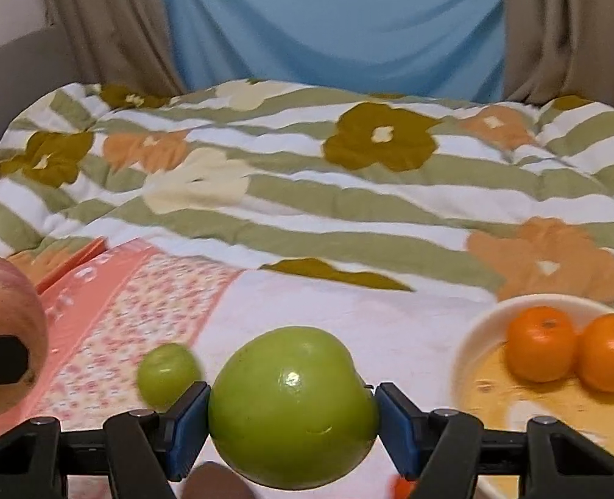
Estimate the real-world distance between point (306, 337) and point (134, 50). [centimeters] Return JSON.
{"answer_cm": 160.9}

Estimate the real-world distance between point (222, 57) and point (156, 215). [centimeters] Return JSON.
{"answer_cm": 90.7}

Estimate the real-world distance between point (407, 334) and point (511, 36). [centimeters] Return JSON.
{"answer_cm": 113.1}

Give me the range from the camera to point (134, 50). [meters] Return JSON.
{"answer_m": 1.422}

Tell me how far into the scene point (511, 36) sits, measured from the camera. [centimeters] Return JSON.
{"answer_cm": 110.8}

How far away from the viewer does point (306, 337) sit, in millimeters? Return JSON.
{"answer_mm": 125}

